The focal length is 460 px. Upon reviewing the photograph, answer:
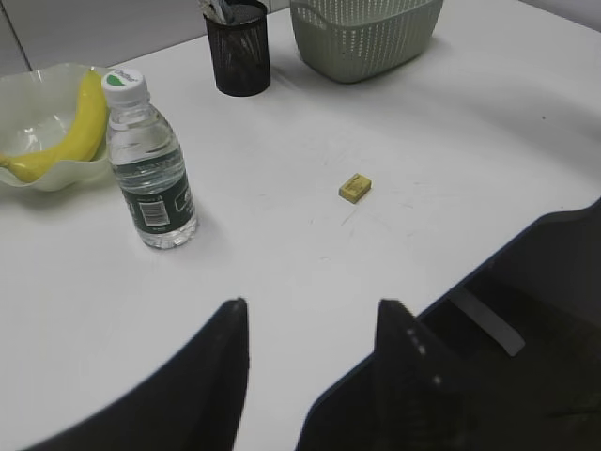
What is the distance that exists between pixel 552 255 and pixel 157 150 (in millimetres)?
1030

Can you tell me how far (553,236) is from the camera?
1.069 meters

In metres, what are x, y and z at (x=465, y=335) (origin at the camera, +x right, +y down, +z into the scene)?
(0.417, 0.324, 1.176)

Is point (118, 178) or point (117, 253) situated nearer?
point (118, 178)

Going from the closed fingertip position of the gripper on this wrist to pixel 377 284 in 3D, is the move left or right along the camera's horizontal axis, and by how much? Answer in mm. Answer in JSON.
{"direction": "right", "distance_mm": 68}

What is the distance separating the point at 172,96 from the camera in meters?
0.635

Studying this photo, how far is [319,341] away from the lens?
38.4cm

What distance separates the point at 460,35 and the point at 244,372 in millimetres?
766

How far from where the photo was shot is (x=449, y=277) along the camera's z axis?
1.403ft

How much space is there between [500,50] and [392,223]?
41.6 cm

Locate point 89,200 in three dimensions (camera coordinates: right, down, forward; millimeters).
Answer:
(-226, -8, 497)

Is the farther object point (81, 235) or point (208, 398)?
point (81, 235)

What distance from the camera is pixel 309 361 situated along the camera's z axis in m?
0.372

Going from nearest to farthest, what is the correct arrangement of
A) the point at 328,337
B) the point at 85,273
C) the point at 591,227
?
the point at 328,337 → the point at 85,273 → the point at 591,227

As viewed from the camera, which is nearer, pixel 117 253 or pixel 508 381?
pixel 117 253

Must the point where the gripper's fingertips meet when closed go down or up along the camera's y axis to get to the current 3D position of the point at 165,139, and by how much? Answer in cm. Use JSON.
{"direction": "up", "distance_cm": 8.7}

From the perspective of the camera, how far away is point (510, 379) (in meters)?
1.100

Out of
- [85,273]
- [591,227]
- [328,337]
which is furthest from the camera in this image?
[591,227]

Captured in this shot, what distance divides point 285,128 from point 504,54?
37.4cm

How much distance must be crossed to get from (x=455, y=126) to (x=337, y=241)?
246 millimetres

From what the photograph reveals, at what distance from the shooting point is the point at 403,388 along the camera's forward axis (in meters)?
0.092

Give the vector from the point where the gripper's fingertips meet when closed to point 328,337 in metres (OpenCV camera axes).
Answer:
(0.021, 0.077, 0.265)

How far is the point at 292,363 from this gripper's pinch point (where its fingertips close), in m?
0.268

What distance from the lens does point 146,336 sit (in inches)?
15.25

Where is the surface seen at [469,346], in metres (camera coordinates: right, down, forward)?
(0.419, 0.344, 1.157)

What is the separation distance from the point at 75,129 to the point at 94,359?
0.890 feet

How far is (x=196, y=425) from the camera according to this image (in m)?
0.070
